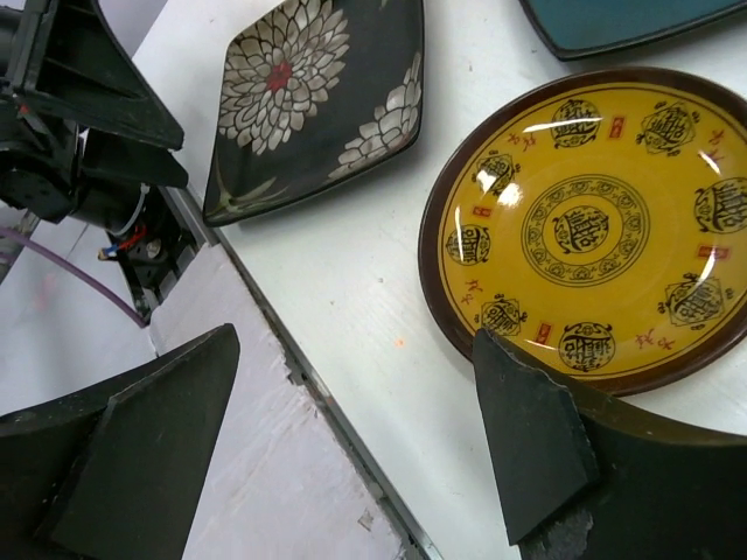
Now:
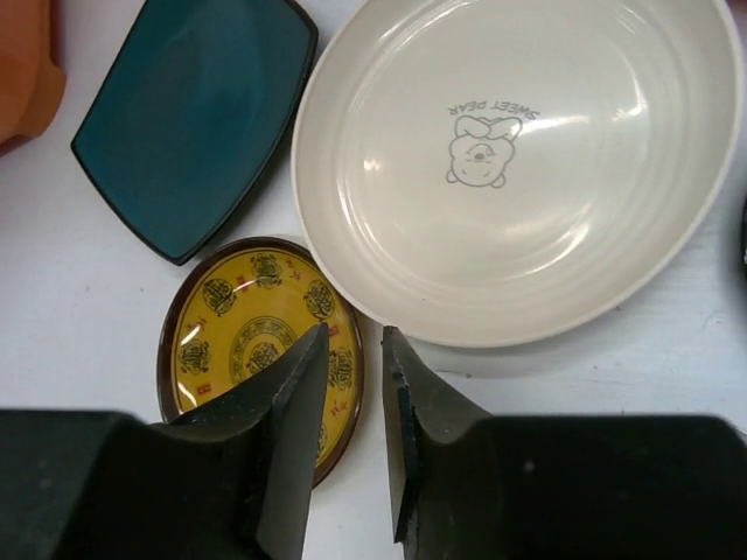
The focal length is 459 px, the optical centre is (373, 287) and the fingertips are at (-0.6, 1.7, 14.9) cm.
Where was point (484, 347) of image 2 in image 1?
out of view
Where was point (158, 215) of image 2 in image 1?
out of view
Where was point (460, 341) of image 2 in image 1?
out of view
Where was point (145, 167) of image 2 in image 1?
out of view
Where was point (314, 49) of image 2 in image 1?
out of view
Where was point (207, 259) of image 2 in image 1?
[599, 73]
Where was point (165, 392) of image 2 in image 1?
[439, 191]
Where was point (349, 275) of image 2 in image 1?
out of view
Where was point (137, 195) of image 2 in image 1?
out of view
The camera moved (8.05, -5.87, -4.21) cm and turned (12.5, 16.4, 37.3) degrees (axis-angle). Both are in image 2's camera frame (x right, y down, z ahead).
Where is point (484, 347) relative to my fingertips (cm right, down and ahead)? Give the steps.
Same point in image 1: out of view, so can't triangulate
Depth ≈ 20.2 cm
Right of the camera = (x − centre x) × depth / focal length = (484 − 373) × 20.2 / 459 = 4.9 cm
Down from the camera = (y − centre y) × depth / focal length = (347 − 287) × 20.2 / 459 = 2.6 cm
Offset = (right, down, depth) − fingertips = (4.9, 2.6, 20.2) − (-0.6, 1.7, 14.9) = (5.5, 0.9, 5.3) cm
If I closed now, would that point be between the fingertips? no
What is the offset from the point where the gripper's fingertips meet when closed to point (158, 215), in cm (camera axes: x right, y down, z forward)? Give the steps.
Same point in image 1: out of view, so can't triangulate
Depth ≈ 30.8 cm
Right of the camera ≈ -14.6 cm
Down from the camera ≈ -4.9 cm
Offset = (right, down, depth) − fingertips = (-14.6, -4.9, 30.8) − (-0.6, 1.7, 14.9) = (-14.0, -6.6, 15.9) cm
If I closed now, would that point be between the fingertips? no
